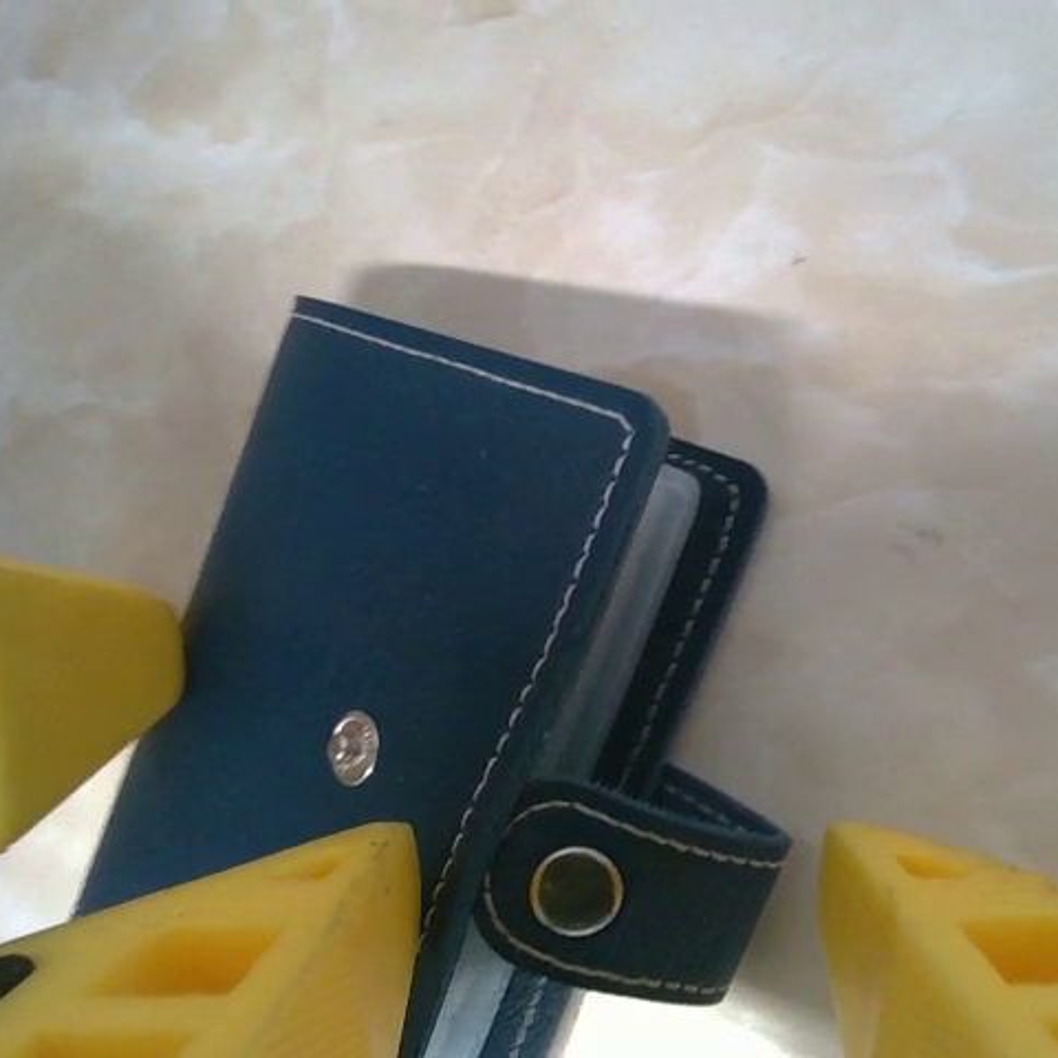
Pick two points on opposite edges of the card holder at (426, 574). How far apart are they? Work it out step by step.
Actual span ≈ 8.3 cm
Opposite edges: (191, 605), (736, 802)
Span in the image = √((736 − 191)² + (802 − 605)²) = 580 px
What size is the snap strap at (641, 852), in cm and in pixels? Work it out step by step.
Actual span ≈ 3.0 cm
Opposite edges: (583, 986), (678, 770)
Span in the image = √((678 − 583)² + (986 − 770)²) = 236 px
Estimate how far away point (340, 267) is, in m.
0.147
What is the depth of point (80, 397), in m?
0.168
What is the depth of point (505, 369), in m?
0.103
